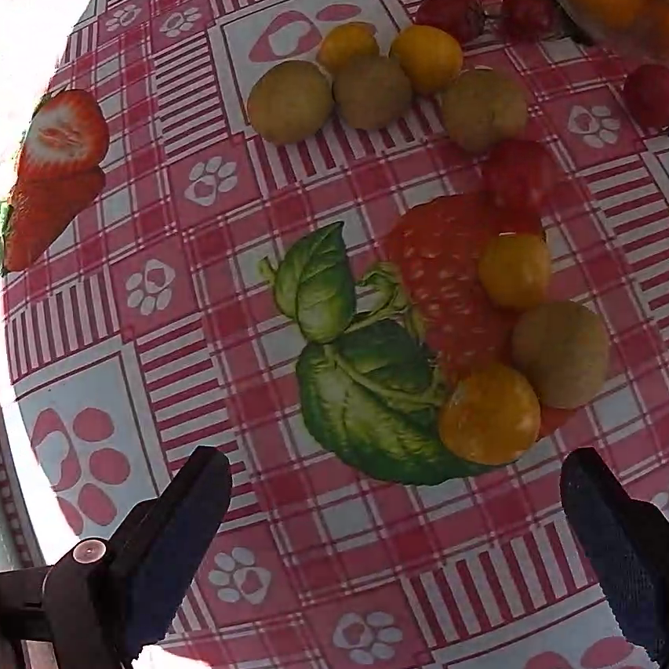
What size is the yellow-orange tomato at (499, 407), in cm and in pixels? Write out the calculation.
Physical size ≈ 2.4 cm
Edge pixels: (464, 458), (523, 375)
Apparent size = √((523 − 464)² + (458 − 375)²) = 102 px
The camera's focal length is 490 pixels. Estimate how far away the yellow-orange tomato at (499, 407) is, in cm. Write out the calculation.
Depth = focal length × physical size ÷ apparent size = 490 × 2.4 ÷ 102 = 11.5 cm
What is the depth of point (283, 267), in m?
0.141
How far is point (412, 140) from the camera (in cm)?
14.9
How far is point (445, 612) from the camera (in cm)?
11.8
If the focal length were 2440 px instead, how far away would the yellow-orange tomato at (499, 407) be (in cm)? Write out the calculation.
Depth = focal length × physical size ÷ apparent size = 2440 × 2.4 ÷ 102 = 57.4 cm
